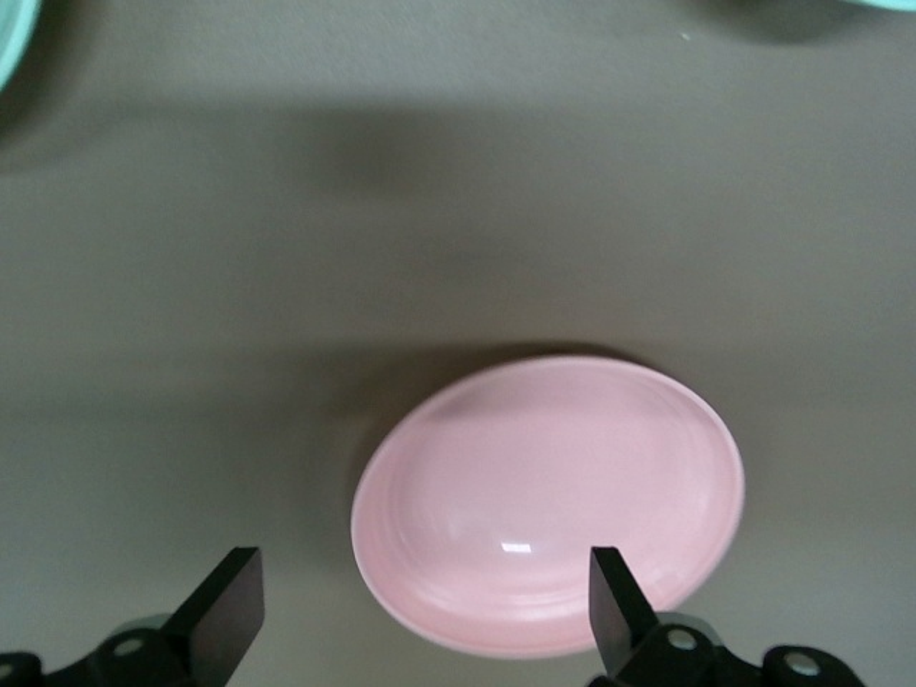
[request] I'm aiming for the pink plate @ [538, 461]: left or right from here?
[reply] right
[request] How far forward of the tool tip is the pink plate, along the tool axis?
[reply] approx. 4.8 inches
